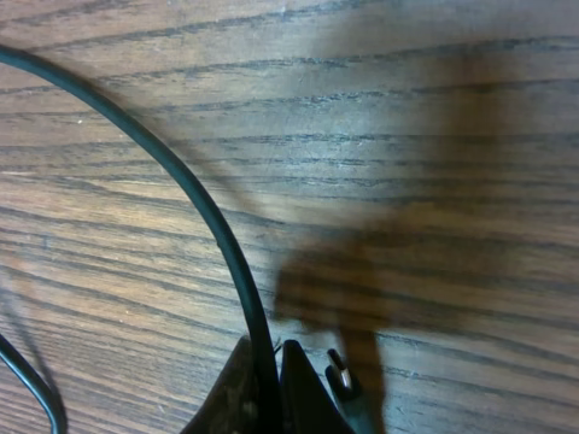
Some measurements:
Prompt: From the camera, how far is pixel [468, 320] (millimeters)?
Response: 92

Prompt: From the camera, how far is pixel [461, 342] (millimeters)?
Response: 94

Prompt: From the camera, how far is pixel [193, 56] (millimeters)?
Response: 89

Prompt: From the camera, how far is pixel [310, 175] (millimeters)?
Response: 91

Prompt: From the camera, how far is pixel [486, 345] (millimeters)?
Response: 93

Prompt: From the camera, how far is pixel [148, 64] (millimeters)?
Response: 92

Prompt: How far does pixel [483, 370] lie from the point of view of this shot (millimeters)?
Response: 95

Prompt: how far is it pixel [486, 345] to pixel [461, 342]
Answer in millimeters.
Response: 5

